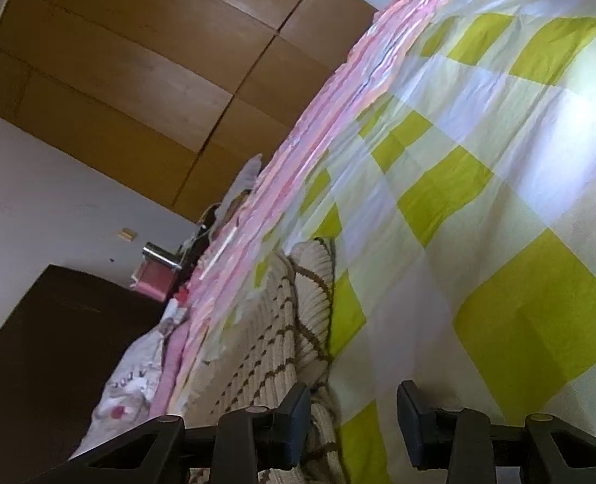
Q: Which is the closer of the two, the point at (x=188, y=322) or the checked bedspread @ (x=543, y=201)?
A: The checked bedspread @ (x=543, y=201)
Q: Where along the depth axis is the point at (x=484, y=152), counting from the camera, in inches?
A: Roughly 7.8 in
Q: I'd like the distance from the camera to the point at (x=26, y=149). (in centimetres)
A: Roughly 213.3 cm
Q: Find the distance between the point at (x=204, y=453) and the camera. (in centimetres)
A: Roughly 8.2 cm
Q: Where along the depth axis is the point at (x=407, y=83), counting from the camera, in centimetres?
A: Roughly 37.9 cm
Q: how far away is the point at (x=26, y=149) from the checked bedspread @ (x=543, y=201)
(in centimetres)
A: Roughly 279.0 cm
